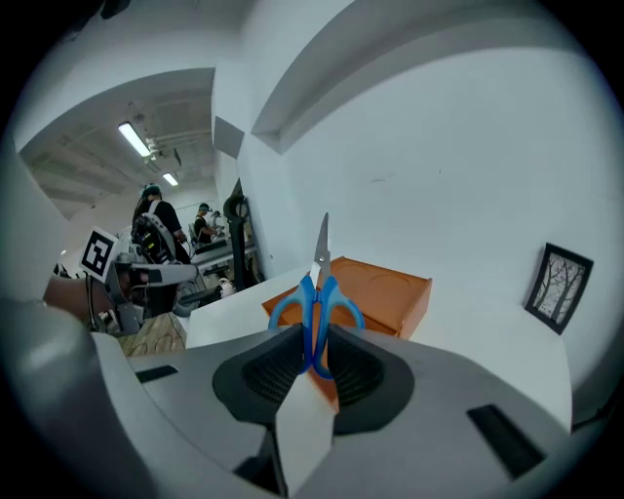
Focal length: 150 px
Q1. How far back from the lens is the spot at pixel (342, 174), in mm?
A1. 510

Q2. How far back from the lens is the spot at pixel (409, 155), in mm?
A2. 306

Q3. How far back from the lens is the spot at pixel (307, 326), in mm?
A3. 112

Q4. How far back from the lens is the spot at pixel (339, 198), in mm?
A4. 560

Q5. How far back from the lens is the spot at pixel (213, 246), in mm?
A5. 1646

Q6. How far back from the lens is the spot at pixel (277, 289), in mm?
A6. 487

